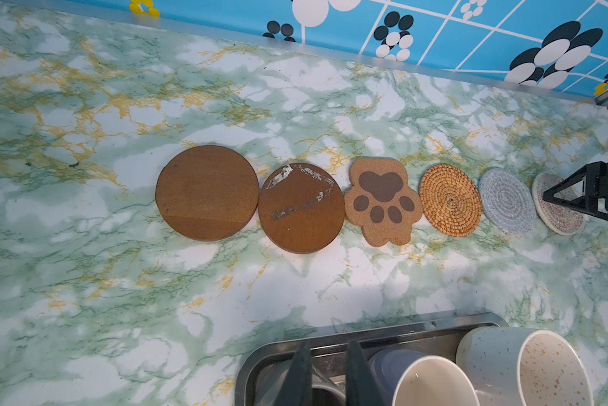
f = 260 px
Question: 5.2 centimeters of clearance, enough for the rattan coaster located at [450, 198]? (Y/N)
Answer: N.

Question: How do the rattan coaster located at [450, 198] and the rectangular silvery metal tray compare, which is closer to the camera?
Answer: The rectangular silvery metal tray.

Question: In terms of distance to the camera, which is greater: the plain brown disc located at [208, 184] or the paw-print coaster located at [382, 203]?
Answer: The paw-print coaster.

